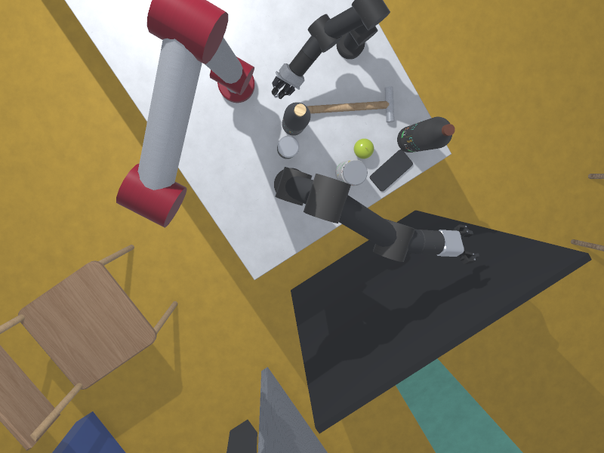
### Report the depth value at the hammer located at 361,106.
1.34 meters

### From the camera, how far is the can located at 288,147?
1.25 meters

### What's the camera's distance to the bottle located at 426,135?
1.15 meters

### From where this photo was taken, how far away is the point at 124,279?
2.21 meters

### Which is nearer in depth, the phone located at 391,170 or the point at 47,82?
the phone located at 391,170

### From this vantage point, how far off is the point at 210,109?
1.33 meters

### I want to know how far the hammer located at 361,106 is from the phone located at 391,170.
0.23 meters

